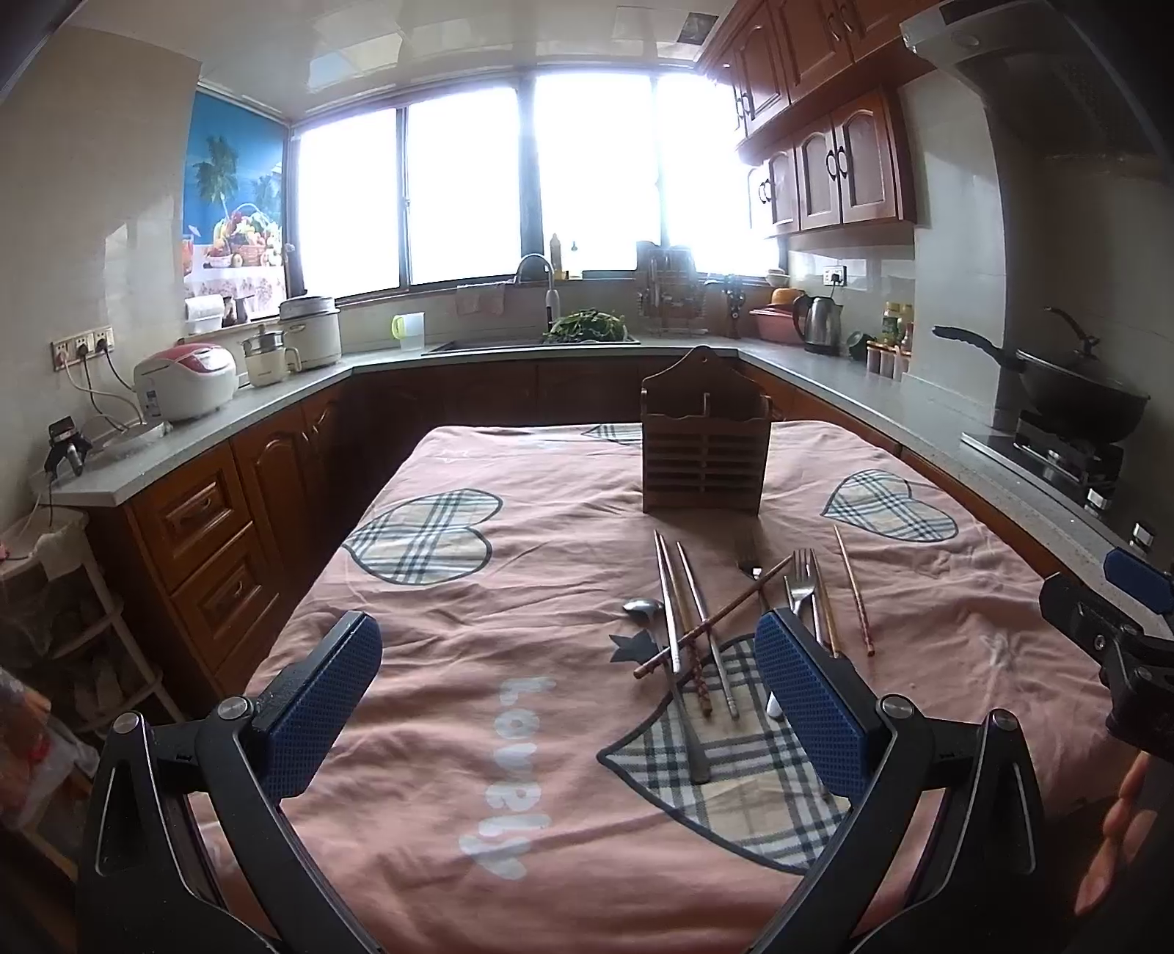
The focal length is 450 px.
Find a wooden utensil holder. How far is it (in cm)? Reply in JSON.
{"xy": [703, 415], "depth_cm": 52.0}
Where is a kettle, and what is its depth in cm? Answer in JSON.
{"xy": [821, 329], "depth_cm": 145.9}
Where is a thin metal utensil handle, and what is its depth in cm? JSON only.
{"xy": [698, 601], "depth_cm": 36.4}
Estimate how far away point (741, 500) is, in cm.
50.5
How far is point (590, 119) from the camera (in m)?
1.78
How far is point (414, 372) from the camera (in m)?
1.56
